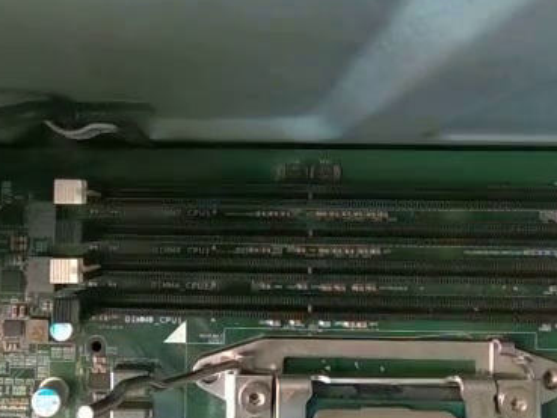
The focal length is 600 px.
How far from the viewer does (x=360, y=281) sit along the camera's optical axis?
169 mm

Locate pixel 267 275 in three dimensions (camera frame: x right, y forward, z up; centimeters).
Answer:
(-0.3, 16.7, -1.8)

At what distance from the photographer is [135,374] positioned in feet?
0.536

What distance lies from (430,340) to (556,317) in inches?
1.33

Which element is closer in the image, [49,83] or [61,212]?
[49,83]

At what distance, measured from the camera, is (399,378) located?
0.169 meters

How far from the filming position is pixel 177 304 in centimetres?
16.6

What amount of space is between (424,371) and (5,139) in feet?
0.440

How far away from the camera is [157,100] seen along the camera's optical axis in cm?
13.3

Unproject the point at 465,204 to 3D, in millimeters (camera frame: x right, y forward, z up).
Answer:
(51, 171, 1)

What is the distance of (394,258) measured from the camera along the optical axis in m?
0.170

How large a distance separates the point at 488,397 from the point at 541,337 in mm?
24

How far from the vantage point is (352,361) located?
169 mm

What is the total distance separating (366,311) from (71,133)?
3.62 inches

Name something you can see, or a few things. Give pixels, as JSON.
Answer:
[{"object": "thin wire locking lever", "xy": [153, 384]}, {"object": "case wall", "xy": [198, 35]}]

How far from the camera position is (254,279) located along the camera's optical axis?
167 mm

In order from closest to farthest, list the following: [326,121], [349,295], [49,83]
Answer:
[49,83] → [326,121] → [349,295]

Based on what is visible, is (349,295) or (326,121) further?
(349,295)
